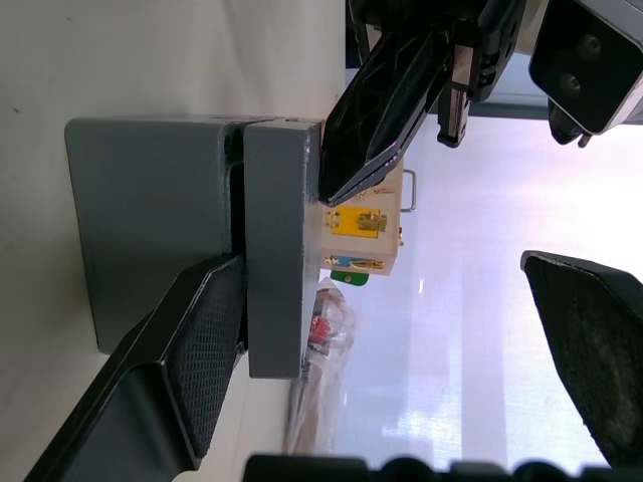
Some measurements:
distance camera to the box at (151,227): 10.0 centimeters.
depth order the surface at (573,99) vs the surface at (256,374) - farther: The surface at (573,99).
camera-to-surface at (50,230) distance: 9.5 centimeters.
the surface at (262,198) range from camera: 9.5 centimeters.
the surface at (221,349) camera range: 8.5 centimeters.
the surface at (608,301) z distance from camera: 6.9 centimeters.
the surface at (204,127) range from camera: 9.1 centimeters.
